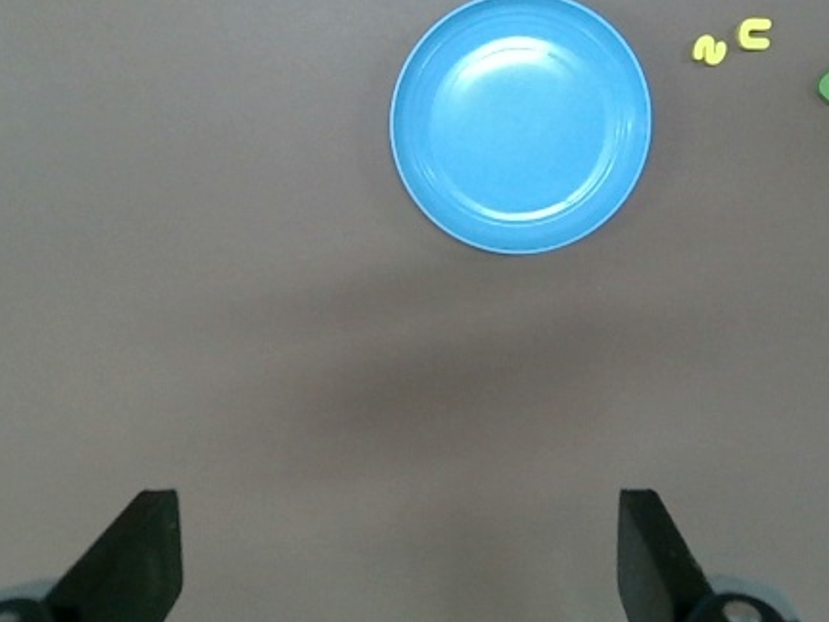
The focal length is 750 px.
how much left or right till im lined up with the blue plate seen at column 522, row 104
Right: 2.6 inches
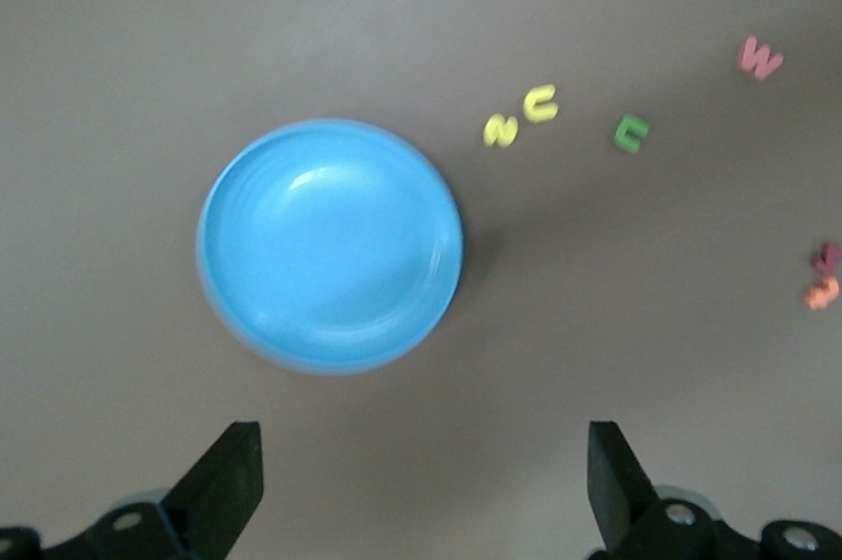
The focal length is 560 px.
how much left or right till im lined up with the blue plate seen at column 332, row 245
Left: 3.7 inches
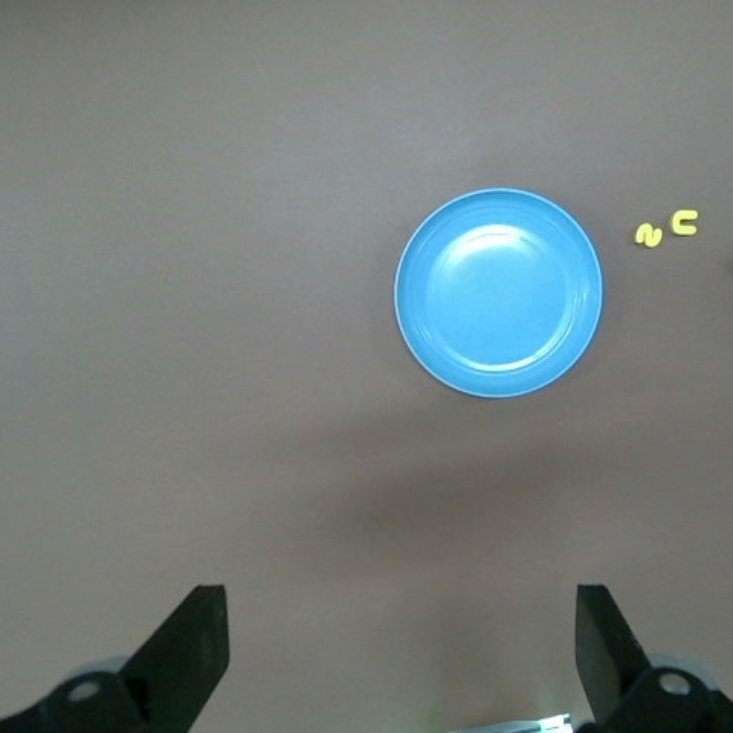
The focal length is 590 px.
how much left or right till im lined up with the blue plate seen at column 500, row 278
Right: 2.6 inches
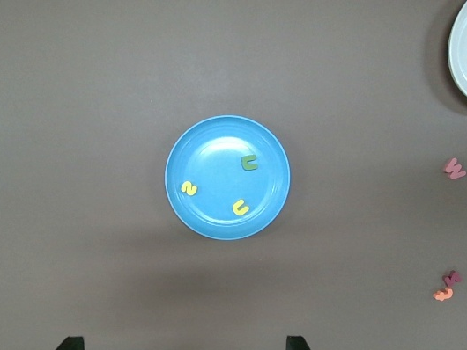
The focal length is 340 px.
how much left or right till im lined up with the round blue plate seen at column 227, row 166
Right: 1.6 inches
